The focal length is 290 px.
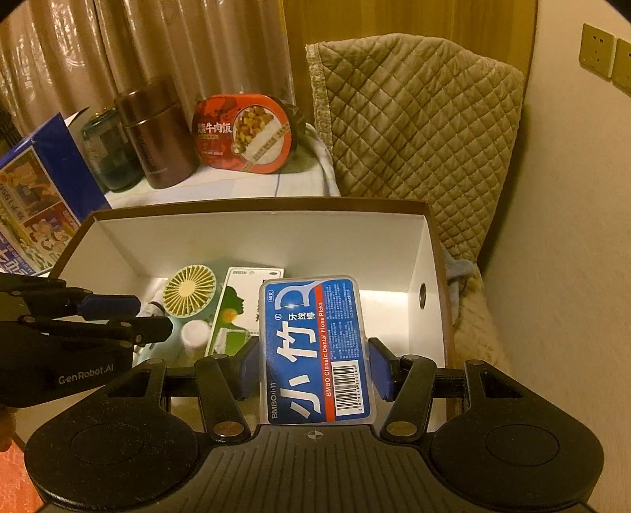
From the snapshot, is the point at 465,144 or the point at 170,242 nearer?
the point at 170,242

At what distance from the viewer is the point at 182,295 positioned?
27.5 centimetres

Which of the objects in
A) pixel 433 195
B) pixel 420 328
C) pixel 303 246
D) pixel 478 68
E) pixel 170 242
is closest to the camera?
pixel 420 328

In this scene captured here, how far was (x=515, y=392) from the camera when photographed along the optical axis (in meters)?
0.06

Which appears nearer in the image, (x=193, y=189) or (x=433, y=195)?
(x=193, y=189)

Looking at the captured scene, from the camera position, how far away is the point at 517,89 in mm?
371

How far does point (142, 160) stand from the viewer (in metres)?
0.43

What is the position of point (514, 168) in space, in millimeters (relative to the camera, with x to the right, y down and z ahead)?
(477, -250, 554)

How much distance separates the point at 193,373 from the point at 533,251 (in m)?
0.71

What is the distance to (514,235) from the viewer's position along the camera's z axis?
60.2 cm

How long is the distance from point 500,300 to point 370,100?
61.4cm

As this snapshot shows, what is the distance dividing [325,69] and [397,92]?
12.6 centimetres

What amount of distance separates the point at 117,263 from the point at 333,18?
0.49 m

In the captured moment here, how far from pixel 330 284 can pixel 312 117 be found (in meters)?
0.45

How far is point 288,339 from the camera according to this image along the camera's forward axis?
127mm

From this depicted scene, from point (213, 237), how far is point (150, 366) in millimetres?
195

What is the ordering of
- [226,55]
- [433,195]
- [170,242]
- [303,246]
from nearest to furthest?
[303,246] < [170,242] < [433,195] < [226,55]

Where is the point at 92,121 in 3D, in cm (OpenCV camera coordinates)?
(-41.9, -28.7, 38.6)

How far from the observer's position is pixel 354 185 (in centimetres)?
52.9

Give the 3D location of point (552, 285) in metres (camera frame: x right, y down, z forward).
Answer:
(0.506, 0.026, 0.475)

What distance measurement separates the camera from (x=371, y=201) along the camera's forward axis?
210 millimetres

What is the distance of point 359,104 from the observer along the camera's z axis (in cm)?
43.8
